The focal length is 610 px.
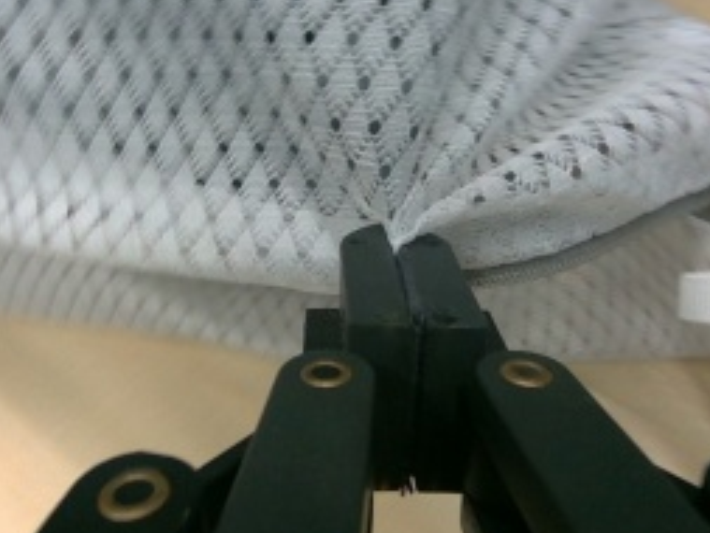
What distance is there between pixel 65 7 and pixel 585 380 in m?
0.165

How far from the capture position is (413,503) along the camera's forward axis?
165 mm

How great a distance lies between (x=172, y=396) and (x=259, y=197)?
77mm

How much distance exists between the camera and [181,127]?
0.442ft

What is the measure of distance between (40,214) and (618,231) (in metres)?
0.125

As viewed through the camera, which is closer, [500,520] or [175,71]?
[500,520]

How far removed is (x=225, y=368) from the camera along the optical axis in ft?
0.590

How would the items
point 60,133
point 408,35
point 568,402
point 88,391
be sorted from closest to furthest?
point 568,402 < point 408,35 < point 60,133 < point 88,391

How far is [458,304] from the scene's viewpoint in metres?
0.084

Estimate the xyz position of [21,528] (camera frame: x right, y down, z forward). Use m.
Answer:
(-0.089, 0.070, 0.161)

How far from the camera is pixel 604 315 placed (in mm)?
178

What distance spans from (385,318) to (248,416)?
0.106m

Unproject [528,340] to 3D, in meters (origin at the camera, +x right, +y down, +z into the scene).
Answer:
(0.050, 0.021, 0.179)

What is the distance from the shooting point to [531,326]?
179 mm

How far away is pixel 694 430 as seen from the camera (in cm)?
17.3

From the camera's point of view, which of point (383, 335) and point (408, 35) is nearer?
point (383, 335)

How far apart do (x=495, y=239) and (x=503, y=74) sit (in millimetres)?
39

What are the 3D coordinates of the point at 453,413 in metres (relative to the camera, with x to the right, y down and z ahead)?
(0.013, 0.019, 0.082)

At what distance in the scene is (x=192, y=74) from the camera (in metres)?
0.131

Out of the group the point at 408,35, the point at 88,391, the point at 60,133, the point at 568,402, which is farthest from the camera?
the point at 88,391

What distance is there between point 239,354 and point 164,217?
63 mm

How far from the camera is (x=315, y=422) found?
6.4 centimetres

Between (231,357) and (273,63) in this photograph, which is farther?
(231,357)
